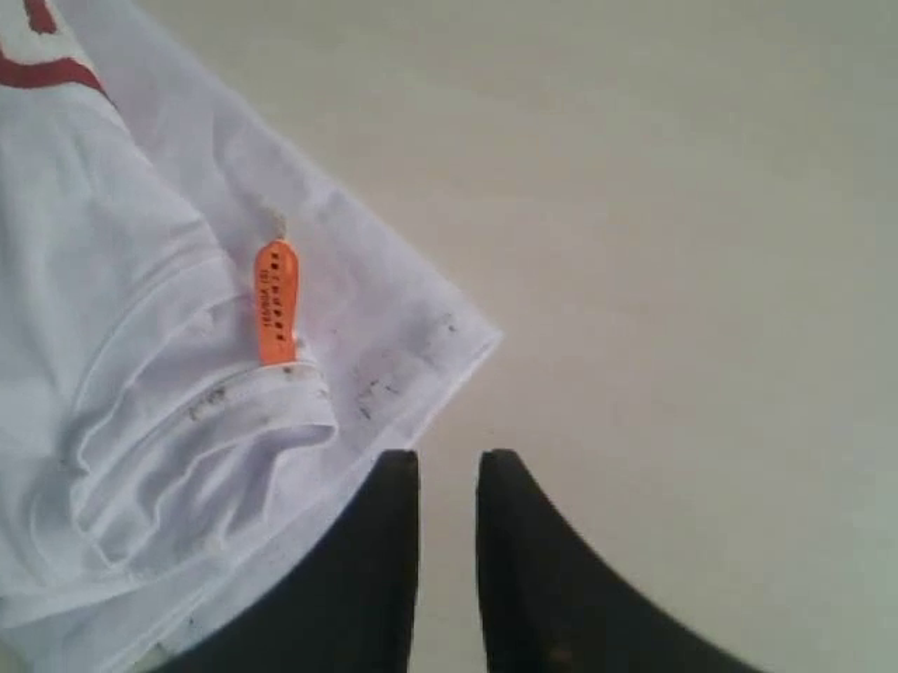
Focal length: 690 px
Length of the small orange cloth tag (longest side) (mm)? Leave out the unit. 54
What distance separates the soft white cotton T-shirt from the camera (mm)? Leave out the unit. 273
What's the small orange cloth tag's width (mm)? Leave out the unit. 17
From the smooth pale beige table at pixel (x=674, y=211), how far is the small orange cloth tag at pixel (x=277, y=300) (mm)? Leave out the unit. 176
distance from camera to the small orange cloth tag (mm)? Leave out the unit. 293
